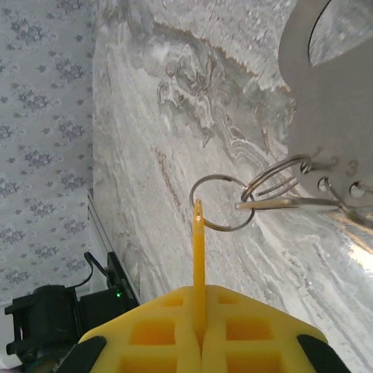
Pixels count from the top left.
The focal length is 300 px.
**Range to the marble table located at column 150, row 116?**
0.313 metres.

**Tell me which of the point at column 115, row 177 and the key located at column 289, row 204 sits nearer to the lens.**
The key located at column 289, row 204.

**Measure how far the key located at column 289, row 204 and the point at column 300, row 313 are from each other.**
0.058 metres.

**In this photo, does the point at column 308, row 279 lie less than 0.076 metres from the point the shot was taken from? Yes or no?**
No.

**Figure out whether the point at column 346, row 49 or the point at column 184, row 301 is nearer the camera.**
The point at column 184, row 301.

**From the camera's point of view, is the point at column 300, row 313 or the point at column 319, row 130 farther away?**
The point at column 300, row 313.

